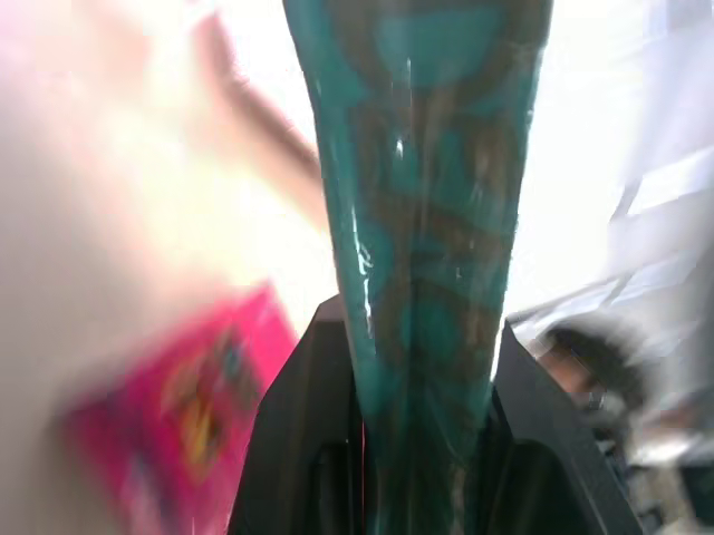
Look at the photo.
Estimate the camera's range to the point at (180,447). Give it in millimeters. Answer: That's 156 mm.
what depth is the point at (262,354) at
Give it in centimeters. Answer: Roughly 22.8 cm from the viewpoint.
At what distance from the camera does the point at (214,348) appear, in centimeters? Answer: 20.1 cm.
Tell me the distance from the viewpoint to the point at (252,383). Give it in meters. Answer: The point at (252,383) sits about 0.211 m away.
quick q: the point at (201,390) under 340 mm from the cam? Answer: yes
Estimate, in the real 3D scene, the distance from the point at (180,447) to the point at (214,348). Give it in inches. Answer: Around 2.1 in.
